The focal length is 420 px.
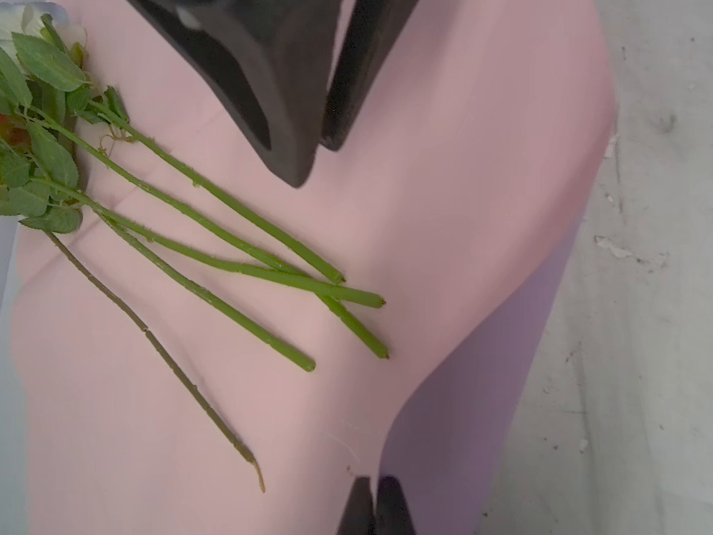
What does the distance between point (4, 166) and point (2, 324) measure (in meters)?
0.20

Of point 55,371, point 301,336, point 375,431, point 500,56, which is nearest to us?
point 500,56

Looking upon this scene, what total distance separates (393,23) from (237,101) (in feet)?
0.15

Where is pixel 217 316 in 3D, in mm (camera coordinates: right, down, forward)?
(-86, 29, 269)

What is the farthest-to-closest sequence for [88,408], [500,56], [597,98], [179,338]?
[88,408] > [179,338] > [500,56] > [597,98]

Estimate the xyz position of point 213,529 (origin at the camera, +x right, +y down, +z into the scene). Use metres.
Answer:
(-0.084, 0.145, 0.257)

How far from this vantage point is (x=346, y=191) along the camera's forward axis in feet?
0.70

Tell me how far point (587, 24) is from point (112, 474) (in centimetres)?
39.9

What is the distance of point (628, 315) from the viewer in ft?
0.44

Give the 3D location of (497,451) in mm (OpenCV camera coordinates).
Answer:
(54, 65, 157)

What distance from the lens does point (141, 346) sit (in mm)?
320

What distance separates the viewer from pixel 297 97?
0.09 m

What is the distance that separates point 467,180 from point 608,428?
99 mm

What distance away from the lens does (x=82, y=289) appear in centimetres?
38.6

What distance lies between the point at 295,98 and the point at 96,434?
0.36 metres

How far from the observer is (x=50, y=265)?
0.43m

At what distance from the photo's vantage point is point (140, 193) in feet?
1.10

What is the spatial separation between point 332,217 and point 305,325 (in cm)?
5.5

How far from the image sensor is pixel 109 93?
370 mm

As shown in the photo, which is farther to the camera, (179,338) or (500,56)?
(179,338)

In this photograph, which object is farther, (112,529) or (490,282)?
(112,529)

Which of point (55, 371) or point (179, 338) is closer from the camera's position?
point (179, 338)

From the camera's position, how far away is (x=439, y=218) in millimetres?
180
